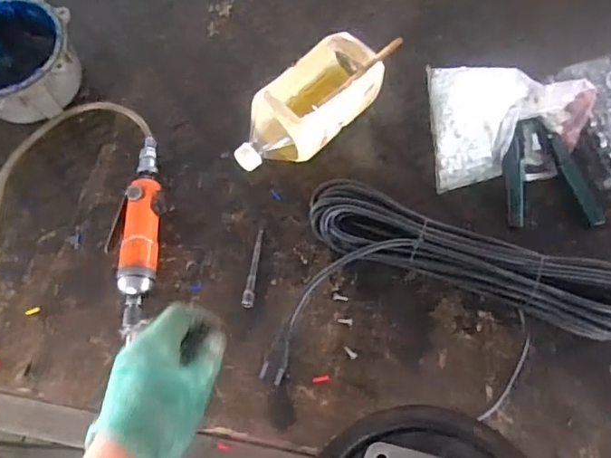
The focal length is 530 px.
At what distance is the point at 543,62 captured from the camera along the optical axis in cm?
73.7

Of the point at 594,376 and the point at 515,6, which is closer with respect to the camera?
the point at 594,376

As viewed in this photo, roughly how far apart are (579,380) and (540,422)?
60 mm

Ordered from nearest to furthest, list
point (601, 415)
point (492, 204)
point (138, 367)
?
point (138, 367) < point (601, 415) < point (492, 204)

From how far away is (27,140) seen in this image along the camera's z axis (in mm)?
694

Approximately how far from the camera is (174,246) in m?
0.642

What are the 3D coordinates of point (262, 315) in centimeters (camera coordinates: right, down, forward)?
(-4.9, 9.7, 59.8)

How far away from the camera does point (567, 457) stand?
0.541m

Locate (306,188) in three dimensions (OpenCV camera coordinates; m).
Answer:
(0.001, -0.051, 0.669)

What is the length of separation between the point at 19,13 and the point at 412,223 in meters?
0.577

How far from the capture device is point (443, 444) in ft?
0.992

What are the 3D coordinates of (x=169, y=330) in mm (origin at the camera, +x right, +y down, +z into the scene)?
(-109, 82, 427)

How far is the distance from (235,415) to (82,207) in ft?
1.044

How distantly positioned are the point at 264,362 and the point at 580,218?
41.7 cm

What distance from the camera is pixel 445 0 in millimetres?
802

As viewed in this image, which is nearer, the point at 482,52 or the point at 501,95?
the point at 501,95

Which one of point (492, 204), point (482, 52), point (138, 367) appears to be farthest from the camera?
point (482, 52)

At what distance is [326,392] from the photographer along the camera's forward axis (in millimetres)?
564

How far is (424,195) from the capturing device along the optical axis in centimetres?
67.0

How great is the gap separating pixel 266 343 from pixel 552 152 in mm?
419

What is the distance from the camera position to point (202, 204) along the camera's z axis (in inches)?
26.17

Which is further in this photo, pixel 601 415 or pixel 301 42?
pixel 301 42

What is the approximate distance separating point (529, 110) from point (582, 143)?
76 mm
